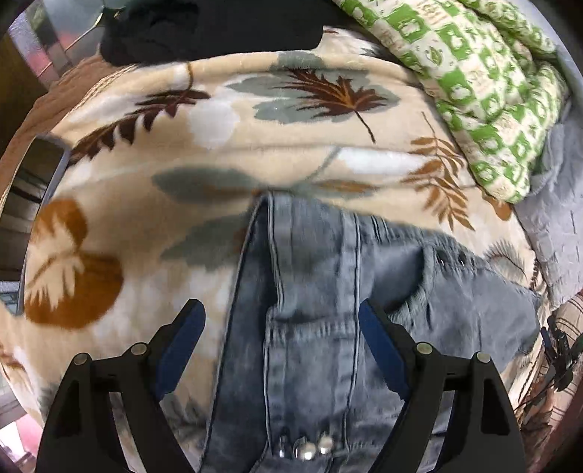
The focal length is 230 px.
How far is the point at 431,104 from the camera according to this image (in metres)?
0.222

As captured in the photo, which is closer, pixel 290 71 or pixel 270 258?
pixel 270 258

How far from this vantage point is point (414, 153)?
206 mm

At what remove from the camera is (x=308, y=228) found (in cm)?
14.6

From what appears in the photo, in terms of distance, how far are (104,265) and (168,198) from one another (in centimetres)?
6.4

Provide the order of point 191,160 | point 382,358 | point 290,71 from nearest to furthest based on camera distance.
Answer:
point 382,358 → point 191,160 → point 290,71

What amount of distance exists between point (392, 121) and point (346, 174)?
0.362 feet

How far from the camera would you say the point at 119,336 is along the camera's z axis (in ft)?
0.372

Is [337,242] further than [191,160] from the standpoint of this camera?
Yes

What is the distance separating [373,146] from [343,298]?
13.9 cm

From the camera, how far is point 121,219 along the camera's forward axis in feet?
0.350

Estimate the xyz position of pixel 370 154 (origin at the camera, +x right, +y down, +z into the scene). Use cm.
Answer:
(6.2, -6.3, 16.3)

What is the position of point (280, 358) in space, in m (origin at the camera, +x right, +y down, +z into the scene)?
(-0.007, 0.077, 0.130)

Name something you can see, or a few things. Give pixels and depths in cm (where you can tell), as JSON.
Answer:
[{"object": "pants", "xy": [315, 331], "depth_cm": 13.7}, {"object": "metal buttons", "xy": [306, 450]}, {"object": "cream blanket", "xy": [151, 204], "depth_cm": 11.3}]

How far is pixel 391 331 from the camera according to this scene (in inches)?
3.12

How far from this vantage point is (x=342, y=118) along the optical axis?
7.42 inches

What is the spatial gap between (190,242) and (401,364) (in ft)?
0.441

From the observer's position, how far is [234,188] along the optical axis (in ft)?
0.443
